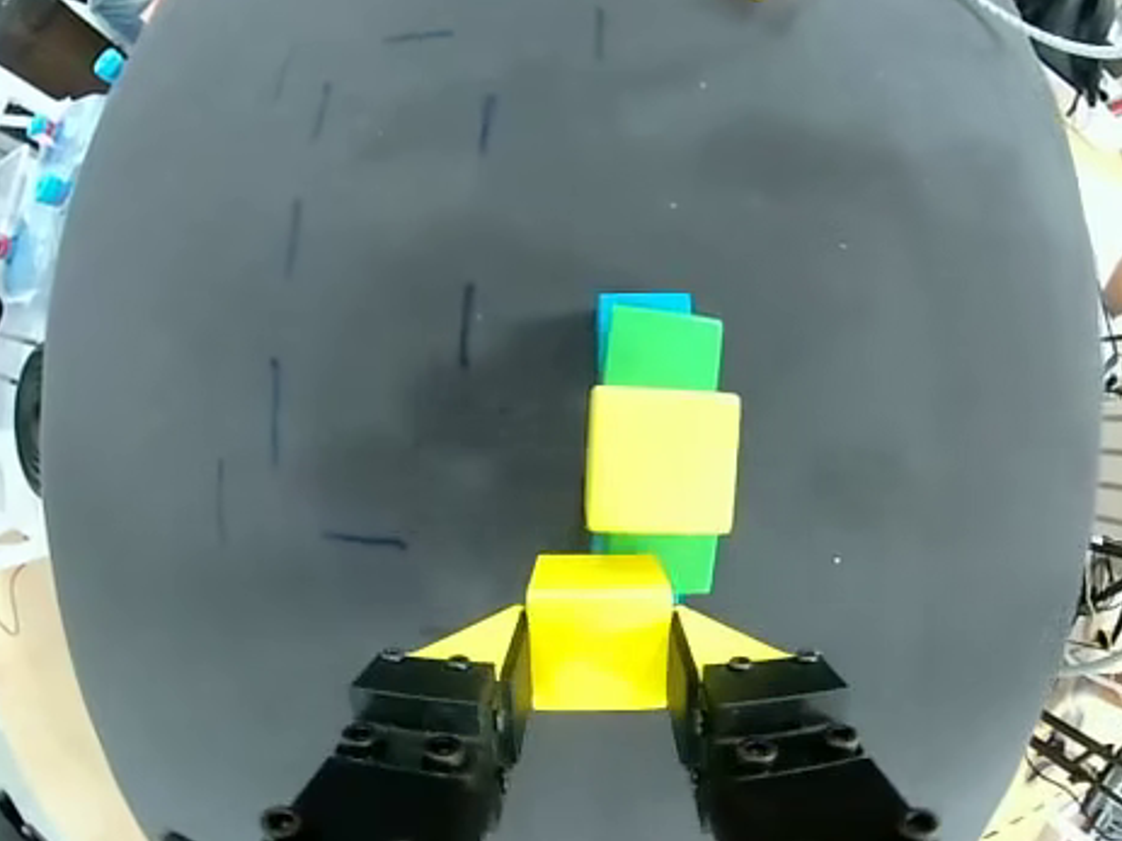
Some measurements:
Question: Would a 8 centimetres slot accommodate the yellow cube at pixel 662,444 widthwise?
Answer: yes

